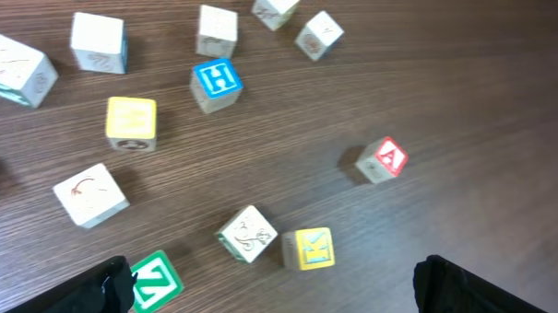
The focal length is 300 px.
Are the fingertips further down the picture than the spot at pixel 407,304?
no
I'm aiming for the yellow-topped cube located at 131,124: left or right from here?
left
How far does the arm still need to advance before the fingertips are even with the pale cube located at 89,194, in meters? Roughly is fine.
around 0.09 meters
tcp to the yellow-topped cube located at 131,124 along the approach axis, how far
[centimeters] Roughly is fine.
around 13 centimeters
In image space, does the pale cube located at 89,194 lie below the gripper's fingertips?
no
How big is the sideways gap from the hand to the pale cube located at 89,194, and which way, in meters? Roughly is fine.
left by 0.12 meters
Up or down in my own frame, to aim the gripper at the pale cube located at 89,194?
down
